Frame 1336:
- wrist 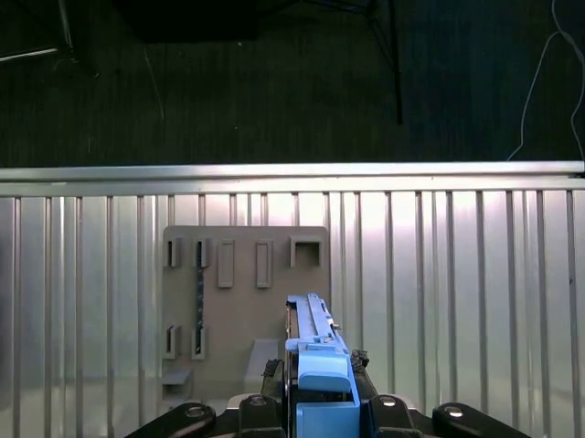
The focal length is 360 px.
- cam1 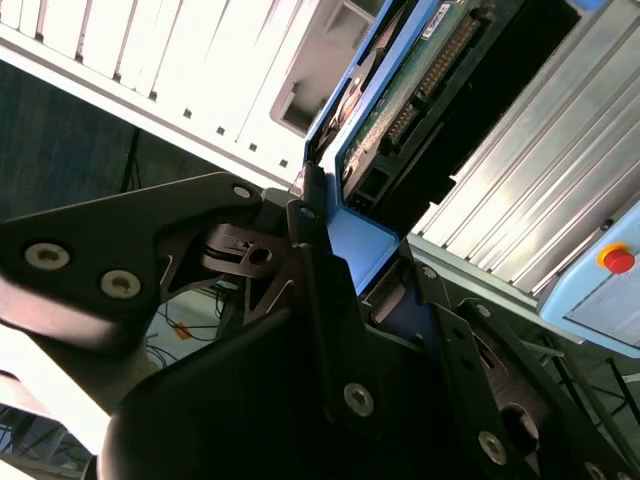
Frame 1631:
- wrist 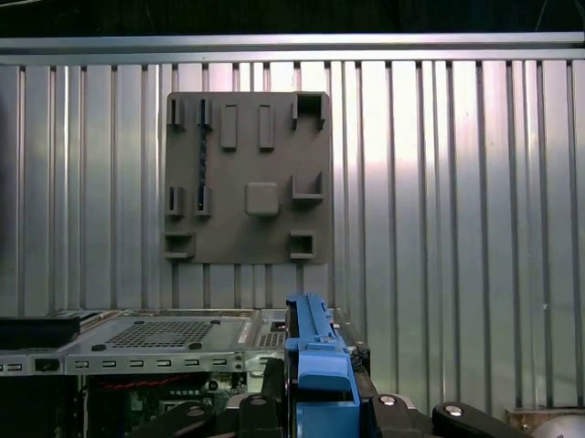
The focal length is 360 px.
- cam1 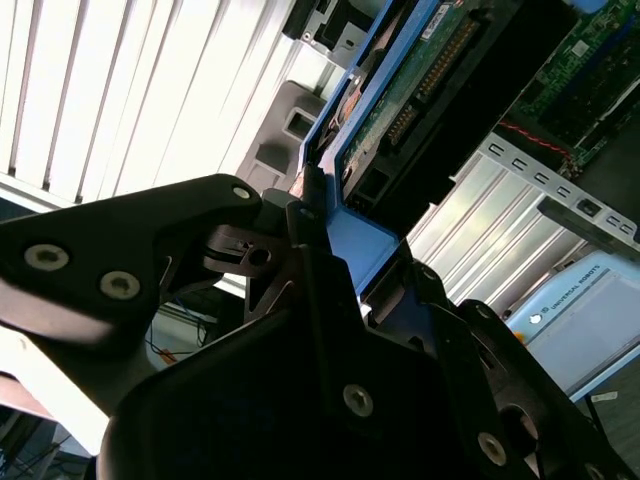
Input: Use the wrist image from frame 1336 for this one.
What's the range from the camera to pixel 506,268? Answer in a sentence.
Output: The z-distance from the camera to pixel 506,268 is 46.5 centimeters.
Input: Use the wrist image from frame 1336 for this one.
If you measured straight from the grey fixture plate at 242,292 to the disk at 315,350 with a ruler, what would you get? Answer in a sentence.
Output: The disk at 315,350 lies at a distance from the grey fixture plate at 242,292 of about 32.5 centimeters.
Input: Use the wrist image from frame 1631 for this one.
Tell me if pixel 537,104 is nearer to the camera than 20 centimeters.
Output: No
